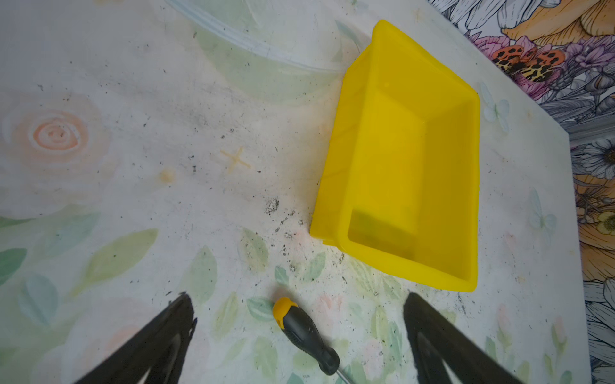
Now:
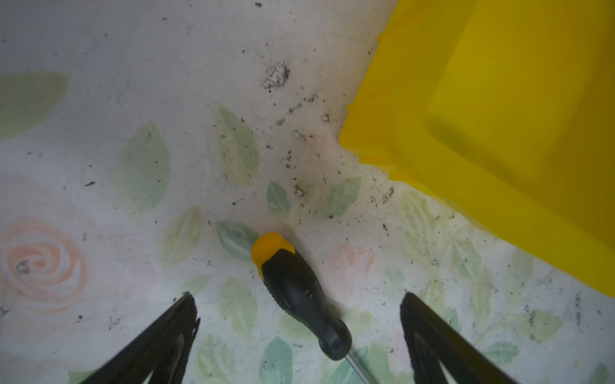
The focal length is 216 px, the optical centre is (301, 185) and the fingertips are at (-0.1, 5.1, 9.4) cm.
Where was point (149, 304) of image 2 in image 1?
[206, 371]
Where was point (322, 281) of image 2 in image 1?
[315, 323]
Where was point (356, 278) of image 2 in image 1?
[333, 316]
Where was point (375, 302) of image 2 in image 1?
[348, 330]
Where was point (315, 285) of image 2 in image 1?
[313, 325]
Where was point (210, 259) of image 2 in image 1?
[245, 326]
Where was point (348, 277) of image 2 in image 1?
[329, 316]
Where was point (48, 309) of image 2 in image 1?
out of view
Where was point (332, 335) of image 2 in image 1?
[327, 356]
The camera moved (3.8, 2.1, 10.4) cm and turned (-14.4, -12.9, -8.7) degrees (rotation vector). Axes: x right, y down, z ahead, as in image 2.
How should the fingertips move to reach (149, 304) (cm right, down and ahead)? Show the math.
In image 1: (206, 371)
Lens distortion: small
Without the rotation = (206, 371) rotated by (14.4, 12.9, 8.7) degrees = (251, 274)
Disparity in x = 251 − 149 = 102 px
Pixels from centre = 251 − 301 = -50 px
Depth = (focal length × move right − pixels from centre × move ahead) / disparity = (216 × 3.8 − (-50) × 10.4) / 102 = (820.8 − (-520)) / 102 = 1340.8 / 102 = 13.1 cm
Right of the camera ≈ -9.2 cm
Down from the camera ≈ 6.8 cm
Offset = (right, down, depth) − fingertips = (-9.2, 6.8, 13.1) − (-0.1, 5.1, 9.4) = (-9.1, 1.7, 3.7) cm
Between the fingers? no
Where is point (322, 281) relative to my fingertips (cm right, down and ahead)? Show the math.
In image 1: (315, 323)
Lens distortion: small, but non-square pixels can throw off triangulation
Depth by eye ≈ 14.7 cm
Right of the camera ≈ 1.4 cm
Down from the camera ≈ 6.1 cm
Offset = (right, down, depth) − fingertips = (1.4, 6.1, 14.7) − (-0.1, 5.1, 9.4) = (1.5, 1.0, 5.3) cm
Between the fingers? no
